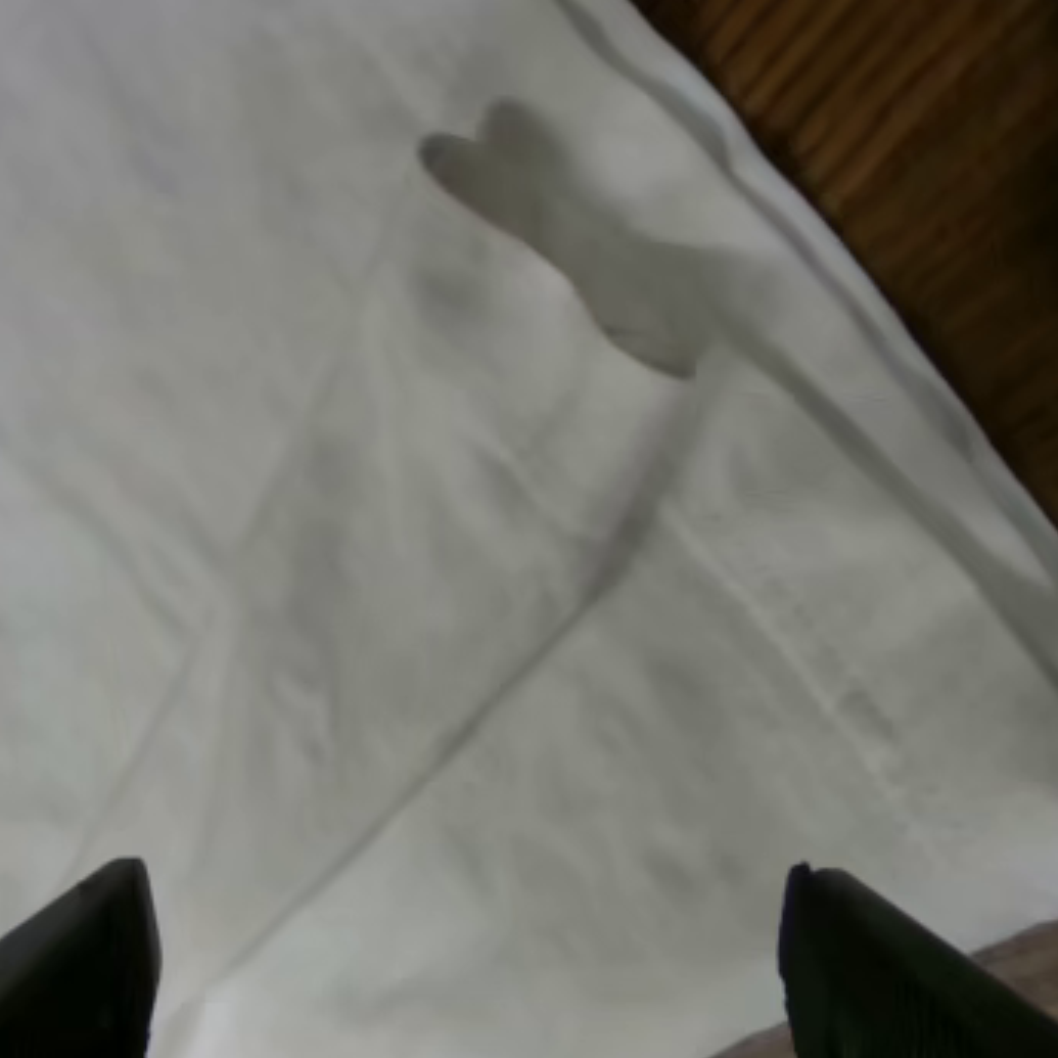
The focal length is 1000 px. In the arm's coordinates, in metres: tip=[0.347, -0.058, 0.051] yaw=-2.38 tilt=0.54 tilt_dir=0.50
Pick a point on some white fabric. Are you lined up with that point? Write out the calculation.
White fabric: pixel (311, 498)
Going straight down, the gripper lands at: (703, 677)
Gap right in the image ≈ -0.073 m
Gap up in the image ≈ 0.017 m
Image right, in the arm's axes = (cos(yaw), sin(yaw)) = (cos(-2.38), sin(-2.38)) = (-0.724, -0.690)
Image up, in the arm's axes = (-sin(yaw), cos(yaw)) = (0.690, -0.724)
Move = gap right × image right + gap up × image up = -0.073 × (-0.724, -0.690) + 0.017 × (0.690, -0.724) = (0.065, 0.038) m
New position = tip + move = (0.347, -0.058) + (0.065, 0.038) = (0.412, -0.020) m
Length of the move = √(0.065² + 0.038²) = 0.075 m
Lined up (within 0.02 m)? 0.075 ≥ 0.02, so no
